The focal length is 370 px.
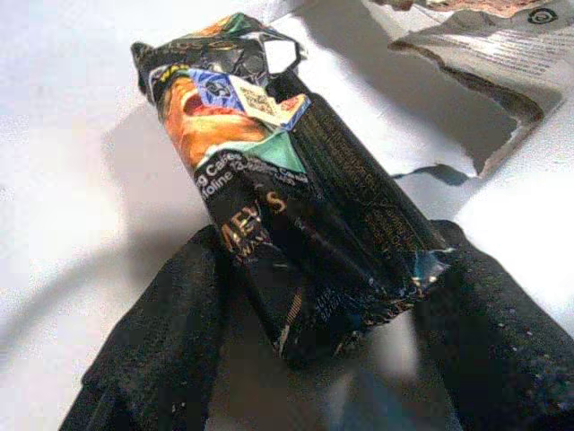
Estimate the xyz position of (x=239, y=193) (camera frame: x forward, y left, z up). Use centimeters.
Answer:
(8.1, 1.1, 0.4)

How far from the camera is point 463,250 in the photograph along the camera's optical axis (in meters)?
0.07

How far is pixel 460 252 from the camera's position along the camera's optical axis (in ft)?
0.24

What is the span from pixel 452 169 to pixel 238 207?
6.6 centimetres

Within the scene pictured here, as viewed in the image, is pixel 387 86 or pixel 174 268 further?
pixel 387 86

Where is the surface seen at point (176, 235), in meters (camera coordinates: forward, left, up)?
(0.109, 0.034, -0.007)

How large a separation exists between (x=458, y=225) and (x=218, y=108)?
0.220 feet

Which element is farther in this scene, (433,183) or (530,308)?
(433,183)

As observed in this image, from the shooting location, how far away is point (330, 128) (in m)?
0.10

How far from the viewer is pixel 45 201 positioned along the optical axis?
12.3cm

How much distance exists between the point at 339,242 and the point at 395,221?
13 mm

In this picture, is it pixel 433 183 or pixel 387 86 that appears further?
pixel 387 86

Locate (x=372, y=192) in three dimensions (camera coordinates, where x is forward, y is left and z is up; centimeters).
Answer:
(8.1, -1.8, 0.5)

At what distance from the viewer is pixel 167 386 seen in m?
0.06

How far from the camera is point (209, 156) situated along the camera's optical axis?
0.08 meters

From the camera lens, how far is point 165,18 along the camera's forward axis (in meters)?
0.18

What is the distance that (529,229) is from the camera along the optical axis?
0.10 metres

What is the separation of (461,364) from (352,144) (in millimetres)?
54

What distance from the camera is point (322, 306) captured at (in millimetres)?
74

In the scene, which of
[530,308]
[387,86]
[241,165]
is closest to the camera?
[530,308]

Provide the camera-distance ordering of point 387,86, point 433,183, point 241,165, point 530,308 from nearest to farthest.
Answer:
point 530,308 → point 241,165 → point 433,183 → point 387,86

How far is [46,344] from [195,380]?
0.05 metres
